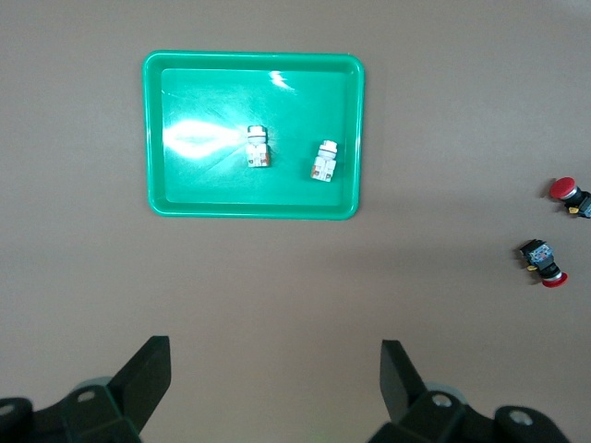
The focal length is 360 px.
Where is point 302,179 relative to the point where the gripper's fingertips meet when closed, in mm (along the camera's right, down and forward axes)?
(17, -138, 427)

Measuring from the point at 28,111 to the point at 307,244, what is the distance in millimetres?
497

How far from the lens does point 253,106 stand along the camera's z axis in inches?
22.47

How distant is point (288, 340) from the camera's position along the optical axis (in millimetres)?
640

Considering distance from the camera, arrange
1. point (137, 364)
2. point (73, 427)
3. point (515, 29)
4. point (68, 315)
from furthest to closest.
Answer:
point (68, 315) > point (515, 29) > point (137, 364) > point (73, 427)

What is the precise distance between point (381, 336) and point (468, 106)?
416 mm

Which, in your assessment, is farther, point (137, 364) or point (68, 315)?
point (68, 315)

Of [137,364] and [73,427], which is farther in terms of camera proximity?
[137,364]

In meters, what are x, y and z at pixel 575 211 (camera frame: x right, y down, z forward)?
(0.456, -0.022, 0.583)

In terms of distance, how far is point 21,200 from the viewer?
59.1 centimetres

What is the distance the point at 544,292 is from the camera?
0.631 meters

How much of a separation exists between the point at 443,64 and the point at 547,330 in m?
0.505

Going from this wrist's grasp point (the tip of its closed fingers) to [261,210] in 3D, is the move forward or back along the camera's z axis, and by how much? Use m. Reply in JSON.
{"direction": "forward", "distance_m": 0.422}

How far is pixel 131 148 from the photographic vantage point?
57.9cm

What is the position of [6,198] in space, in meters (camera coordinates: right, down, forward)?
(-0.486, -0.044, 0.590)

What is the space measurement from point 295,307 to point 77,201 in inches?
16.16

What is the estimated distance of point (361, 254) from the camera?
614 mm

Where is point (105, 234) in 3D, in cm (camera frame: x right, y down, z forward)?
(-32.6, 1.6, 60.3)

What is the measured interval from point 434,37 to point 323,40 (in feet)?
0.569

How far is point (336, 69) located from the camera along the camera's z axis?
0.557 meters

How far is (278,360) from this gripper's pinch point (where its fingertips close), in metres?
0.516

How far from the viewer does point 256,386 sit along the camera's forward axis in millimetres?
655

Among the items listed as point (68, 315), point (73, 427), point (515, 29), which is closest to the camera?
point (73, 427)

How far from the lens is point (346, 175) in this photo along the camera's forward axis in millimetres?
584

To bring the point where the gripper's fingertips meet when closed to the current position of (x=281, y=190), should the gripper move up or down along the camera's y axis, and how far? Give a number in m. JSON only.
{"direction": "up", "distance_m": 0.120}

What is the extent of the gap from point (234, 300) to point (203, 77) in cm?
37.2

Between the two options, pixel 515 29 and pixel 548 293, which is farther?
pixel 548 293
